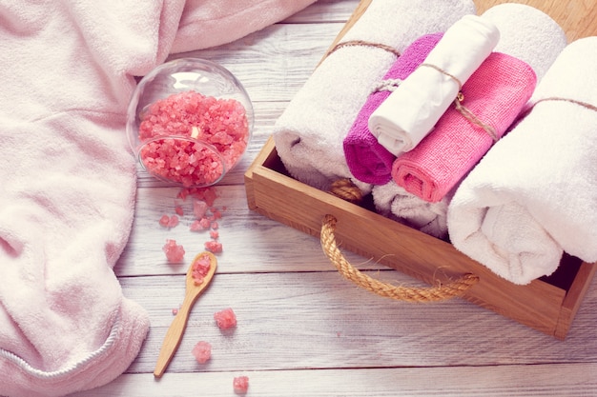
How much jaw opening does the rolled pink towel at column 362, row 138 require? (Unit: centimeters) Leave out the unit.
5.1
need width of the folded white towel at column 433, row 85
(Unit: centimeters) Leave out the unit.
4.1
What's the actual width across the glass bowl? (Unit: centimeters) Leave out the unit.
12.1
